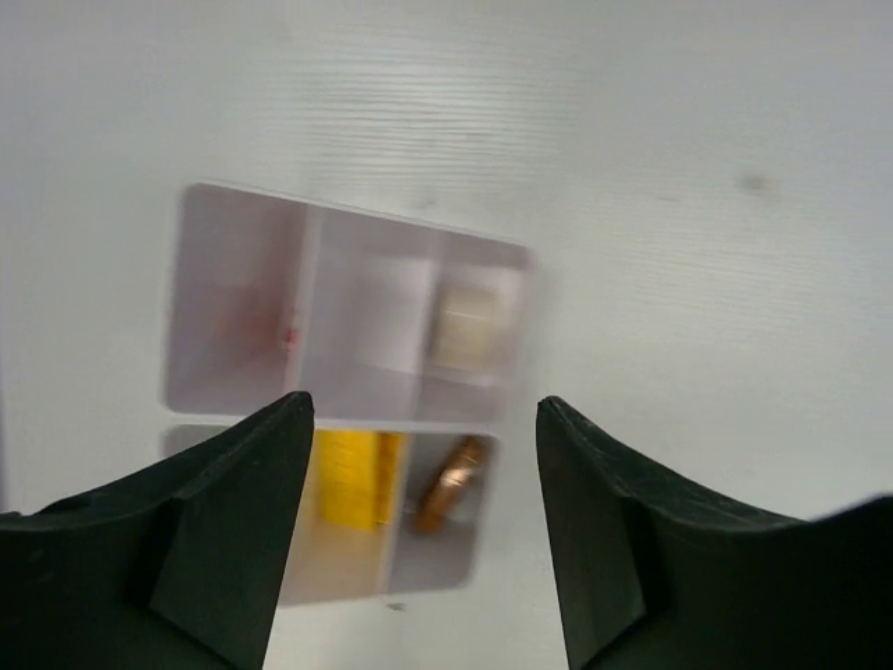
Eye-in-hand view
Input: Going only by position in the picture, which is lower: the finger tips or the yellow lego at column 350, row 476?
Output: the yellow lego at column 350, row 476
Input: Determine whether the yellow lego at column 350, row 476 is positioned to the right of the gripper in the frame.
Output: no
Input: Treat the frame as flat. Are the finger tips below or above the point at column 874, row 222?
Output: below
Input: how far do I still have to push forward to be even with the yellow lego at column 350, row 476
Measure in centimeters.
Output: 5.4 centimeters
